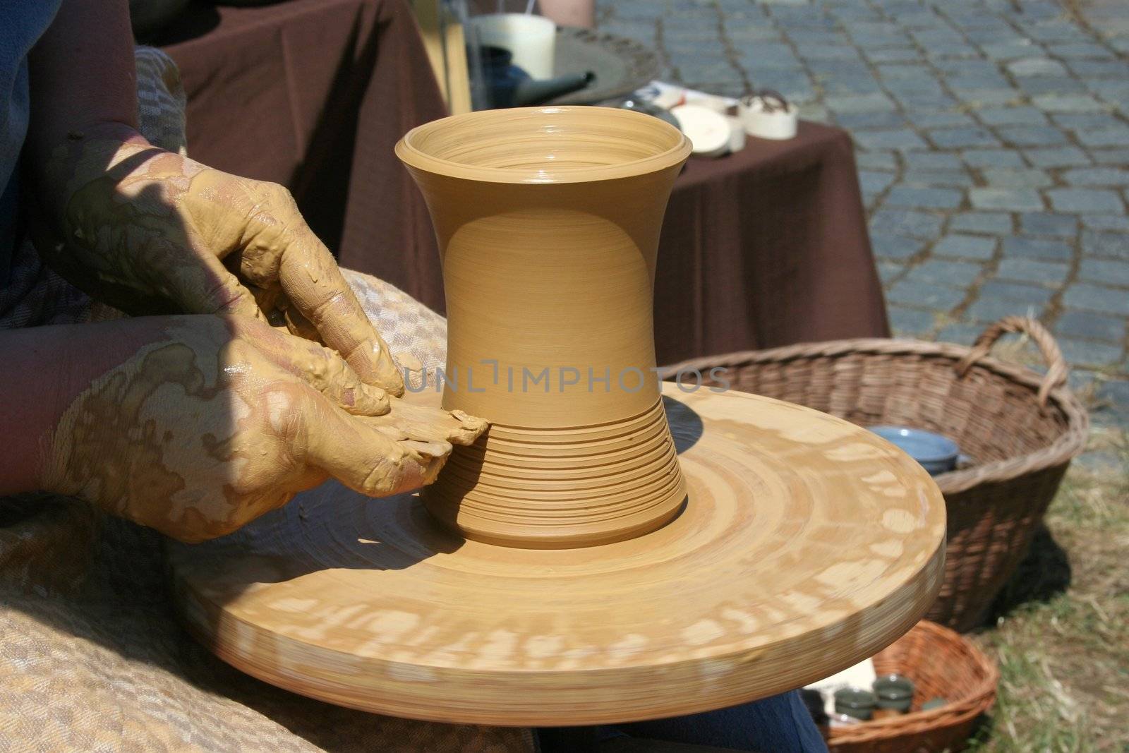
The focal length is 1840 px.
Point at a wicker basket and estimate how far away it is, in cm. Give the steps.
Pixel: (954, 408)
Endpoints: (690, 360), (1049, 499)
Size in pixels = sqrt((1049 - 690)**2 + (499 - 360)**2) = 385 px
True size ~ 33.8 cm
Distance from the camera = focal length * true size / size in pixels = 1840 * 33.8 / 385 = 161.5 cm
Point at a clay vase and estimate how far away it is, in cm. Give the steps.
Pixel: (552, 321)
Endpoints: (542, 107), (562, 544)
Size in pixels = sqrt((562 - 542)**2 + (544 - 107)**2) = 437 px
True size ~ 24.2 cm
Distance from the camera = focal length * true size / size in pixels = 1840 * 24.2 / 437 = 101.9 cm
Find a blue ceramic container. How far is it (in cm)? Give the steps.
Pixel: (923, 446)
Endpoints: (869, 427), (955, 461)
Size in pixels = sqrt((955 - 869)**2 + (461 - 427)**2) = 92 px
True size ~ 8.0 cm
Distance from the camera = focal length * true size / size in pixels = 1840 * 8.0 / 92 = 160.0 cm
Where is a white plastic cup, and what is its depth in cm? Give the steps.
Pixel: (521, 39)
Endpoints: (472, 16), (552, 56)
Size in pixels = sqrt((552 - 472)**2 + (56 - 16)**2) = 89 px
True size ~ 8.7 cm
Distance from the camera = focal length * true size / size in pixels = 1840 * 8.7 / 89 = 179.9 cm
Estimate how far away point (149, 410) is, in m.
0.96
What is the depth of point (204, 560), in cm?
100.9
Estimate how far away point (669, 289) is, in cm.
167.0
